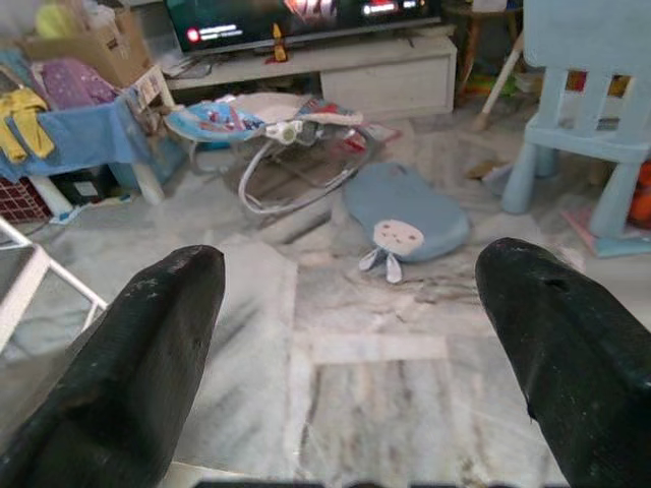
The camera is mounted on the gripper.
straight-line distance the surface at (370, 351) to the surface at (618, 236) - 758 mm
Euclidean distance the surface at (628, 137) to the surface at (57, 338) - 1557 mm
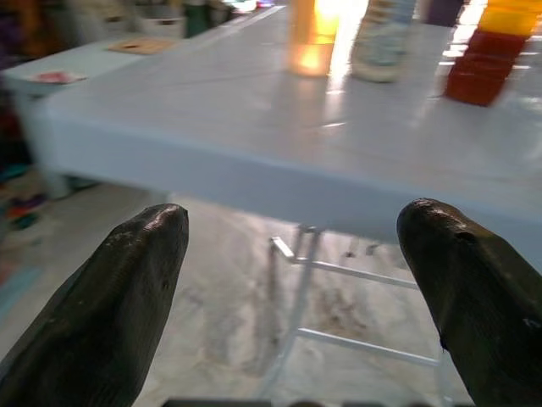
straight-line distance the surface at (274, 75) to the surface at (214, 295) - 825 mm
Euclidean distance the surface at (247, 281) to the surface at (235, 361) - 258 mm
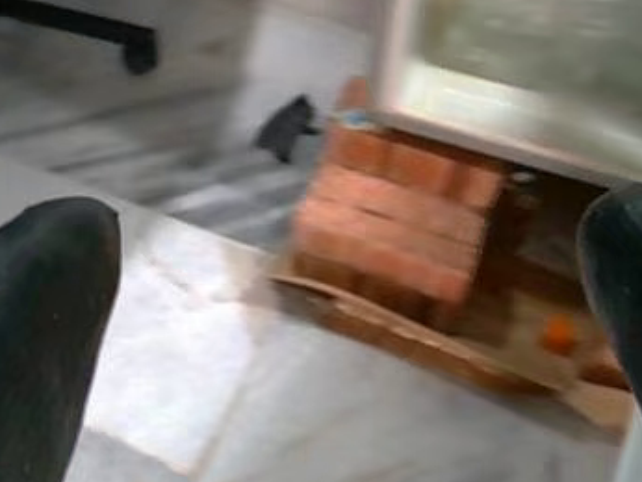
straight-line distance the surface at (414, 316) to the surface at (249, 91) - 490 mm
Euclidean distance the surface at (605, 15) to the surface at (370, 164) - 289 mm
